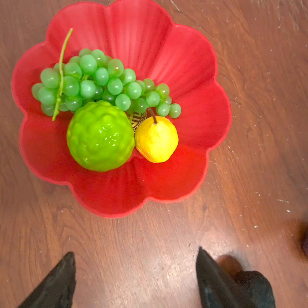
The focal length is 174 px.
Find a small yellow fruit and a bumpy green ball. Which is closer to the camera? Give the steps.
Small yellow fruit: pixel (156, 140), depth ≈ 20.2 cm
Bumpy green ball: pixel (100, 136), depth ≈ 17.9 cm
Depths: 17.9 < 20.2
Closer: bumpy green ball
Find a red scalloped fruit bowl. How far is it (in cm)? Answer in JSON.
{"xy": [135, 29], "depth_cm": 24.7}
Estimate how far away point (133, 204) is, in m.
0.19
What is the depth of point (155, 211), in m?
0.24
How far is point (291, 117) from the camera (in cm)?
27.7
